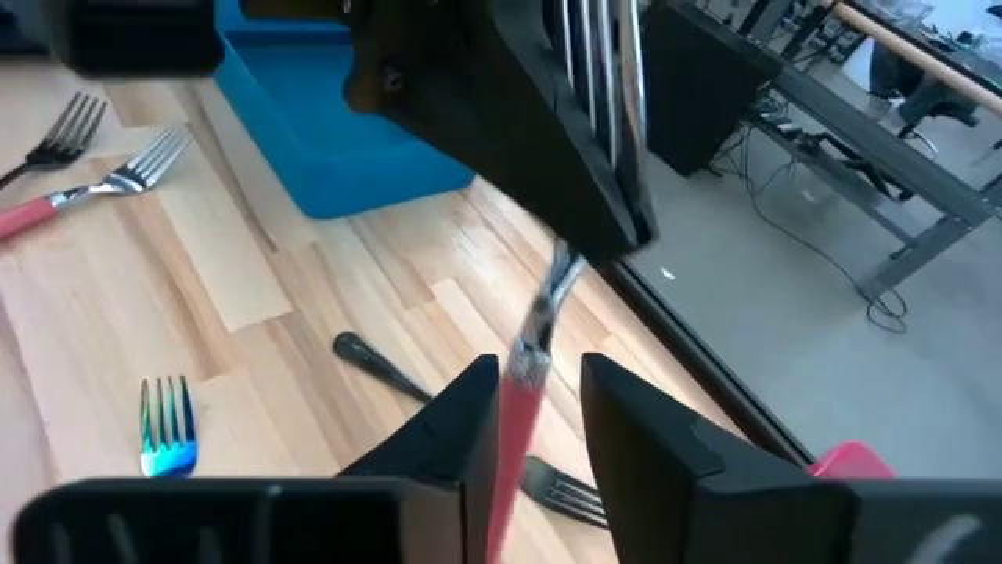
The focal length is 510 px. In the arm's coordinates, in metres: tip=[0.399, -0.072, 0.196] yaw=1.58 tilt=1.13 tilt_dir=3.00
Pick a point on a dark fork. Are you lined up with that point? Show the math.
Dark fork: pixel (64, 143)
Where the gripper would land if it went straight down: below the picture
Error right in the picture ≈ -0.269 m
Error up in the picture ≈ 0.251 m
Picture right, in the arm's axes = (cos(yaw), sin(yaw)) = (cos(1.58), sin(1.58)) = (-0.009, 1.000)
Picture up, in the arm's axes = (-sin(yaw), cos(yaw)) = (-1.000, -0.009)
Move = error right · picture right + error up · picture up = -0.269 · (-0.009, 1.000) + 0.251 · (-1.000, -0.009) = (-0.249, -0.271) m
New position = tip + move = (0.399, -0.072) + (-0.249, -0.271) = (0.150, -0.343) m
Distance to move = √((-0.249)² + (-0.271)²) = 0.368 m
Lined up (within 0.02 m)? 0.368 ≥ 0.02, so no
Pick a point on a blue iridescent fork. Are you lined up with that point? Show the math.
Blue iridescent fork: pixel (168, 456)
Where the gripper would land if it went straight down: below the picture
Error right in the picture ≈ -0.123 m
Error up in the picture ≈ 0.049 m
Picture right, in the arm's axes = (cos(yaw), sin(yaw)) = (cos(1.58), sin(1.58)) = (-0.009, 1.000)
Picture up, in the arm's axes = (-sin(yaw), cos(yaw)) = (-1.000, -0.009)
Move = error right · picture right + error up · picture up = -0.123 · (-0.009, 1.000) + 0.049 · (-1.000, -0.009) = (-0.048, -0.123) m
New position = tip + move = (0.399, -0.072) + (-0.048, -0.123) = (0.351, -0.195) m
Distance to move = √((-0.048)² + (-0.123)²) = 0.132 m
Lined up (within 0.02 m)? 0.132 ≥ 0.02, so no
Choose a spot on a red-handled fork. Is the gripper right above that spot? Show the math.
Red-handled fork: pixel (133, 179)
Where the gripper would land if it went straight down: below the picture
Error right in the picture ≈ -0.218 m
Error up in the picture ≈ 0.234 m
Picture right, in the arm's axes = (cos(yaw), sin(yaw)) = (cos(1.58), sin(1.58)) = (-0.009, 1.000)
Picture up, in the arm's axes = (-sin(yaw), cos(yaw)) = (-1.000, -0.009)
Move = error right · picture right + error up · picture up = -0.218 · (-0.009, 1.000) + 0.234 · (-1.000, -0.009) = (-0.232, -0.220) m
New position = tip + move = (0.399, -0.072) + (-0.232, -0.220) = (0.167, -0.292) m
Distance to move = √((-0.232)² + (-0.220)²) = 0.320 m
Lined up (within 0.02 m)? 0.320 ≥ 0.02, so no
